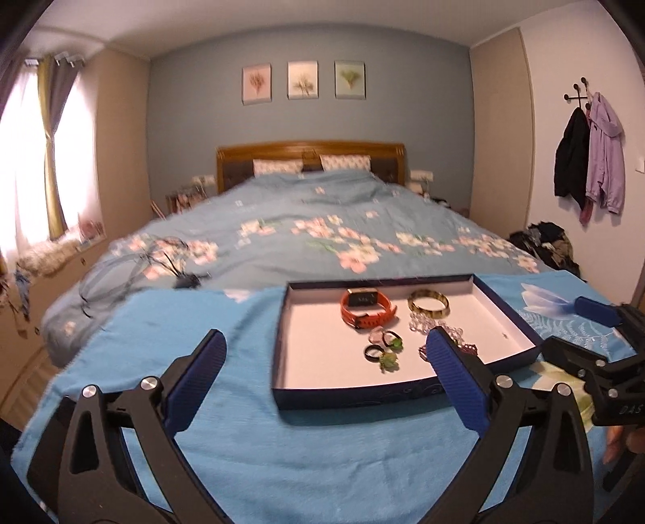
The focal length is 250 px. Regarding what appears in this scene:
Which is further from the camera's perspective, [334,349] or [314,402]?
[334,349]

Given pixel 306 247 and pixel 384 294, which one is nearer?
pixel 384 294

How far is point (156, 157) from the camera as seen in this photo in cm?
209.9

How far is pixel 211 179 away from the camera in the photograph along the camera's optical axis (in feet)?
7.342

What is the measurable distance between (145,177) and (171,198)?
606mm

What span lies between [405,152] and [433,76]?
0.950 metres

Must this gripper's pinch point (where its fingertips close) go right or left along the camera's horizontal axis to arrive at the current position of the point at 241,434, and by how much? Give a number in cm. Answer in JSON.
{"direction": "left", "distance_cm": 6.8}

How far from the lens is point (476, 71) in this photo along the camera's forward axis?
169.4 centimetres

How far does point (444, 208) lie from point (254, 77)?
6.835 ft

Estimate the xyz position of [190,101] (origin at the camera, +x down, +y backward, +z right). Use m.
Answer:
(-1.632, -1.898, -1.389)

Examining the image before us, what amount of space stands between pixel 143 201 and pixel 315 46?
2400 millimetres

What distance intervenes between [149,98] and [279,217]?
260.0 cm

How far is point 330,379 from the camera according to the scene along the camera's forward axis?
221mm

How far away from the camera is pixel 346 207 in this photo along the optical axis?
1.337m

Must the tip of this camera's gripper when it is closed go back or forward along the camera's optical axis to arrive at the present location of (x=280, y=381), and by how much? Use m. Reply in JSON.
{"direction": "forward", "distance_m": 0.075}

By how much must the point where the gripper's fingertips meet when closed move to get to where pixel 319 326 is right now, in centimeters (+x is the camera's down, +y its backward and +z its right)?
(4.7, -16.7, -0.8)

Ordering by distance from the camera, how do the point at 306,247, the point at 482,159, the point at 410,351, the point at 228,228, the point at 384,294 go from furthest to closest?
the point at 482,159 → the point at 228,228 → the point at 306,247 → the point at 384,294 → the point at 410,351

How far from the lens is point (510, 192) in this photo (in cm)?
169.2

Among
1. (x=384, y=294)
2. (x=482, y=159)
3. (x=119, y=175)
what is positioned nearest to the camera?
(x=384, y=294)

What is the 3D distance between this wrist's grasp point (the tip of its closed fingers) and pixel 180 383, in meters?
0.081

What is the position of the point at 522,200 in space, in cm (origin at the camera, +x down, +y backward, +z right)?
(-49.9, -155.9, 165.5)

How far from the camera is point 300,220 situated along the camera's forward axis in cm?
88.3

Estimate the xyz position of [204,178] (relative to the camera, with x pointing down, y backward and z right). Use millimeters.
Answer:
(-829, -2231, -1240)

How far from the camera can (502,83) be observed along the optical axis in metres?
1.392

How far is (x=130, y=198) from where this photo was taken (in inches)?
74.47

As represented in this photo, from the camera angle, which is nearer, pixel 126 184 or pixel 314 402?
pixel 314 402

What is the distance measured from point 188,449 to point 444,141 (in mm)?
2767
